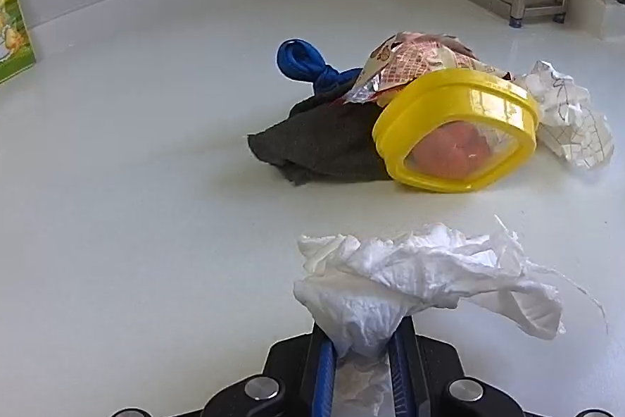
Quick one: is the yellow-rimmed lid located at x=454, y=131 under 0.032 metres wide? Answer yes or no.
No
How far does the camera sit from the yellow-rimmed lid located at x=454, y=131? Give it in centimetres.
The range from the camera to the yellow-rimmed lid located at x=454, y=131 is 18.4 centimetres.
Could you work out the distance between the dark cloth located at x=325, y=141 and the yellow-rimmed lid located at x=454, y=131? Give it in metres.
A string stretched from the dark cloth located at x=325, y=141 to the yellow-rimmed lid located at x=454, y=131 would measure 0.063 metres.
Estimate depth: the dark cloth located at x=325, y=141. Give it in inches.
The distance between the lens and the dark cloth located at x=325, y=141 is 8.2 inches.
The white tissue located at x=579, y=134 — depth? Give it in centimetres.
The camera is separated from the white tissue located at x=579, y=134 by 22.0 centimetres.
